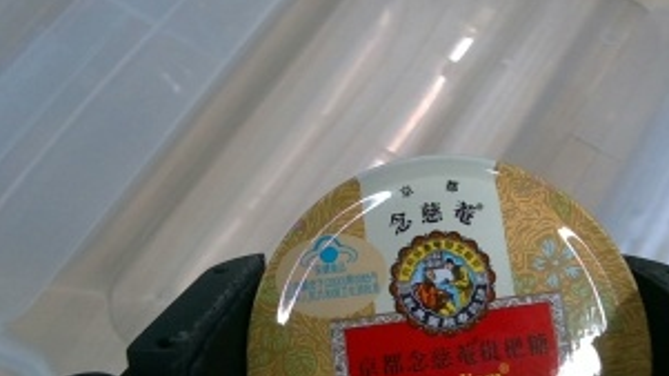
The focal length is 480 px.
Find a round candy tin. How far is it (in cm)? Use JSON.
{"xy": [447, 352], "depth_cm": 7.8}
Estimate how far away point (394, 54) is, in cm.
26.9
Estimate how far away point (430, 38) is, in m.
0.270
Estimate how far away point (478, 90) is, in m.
0.261
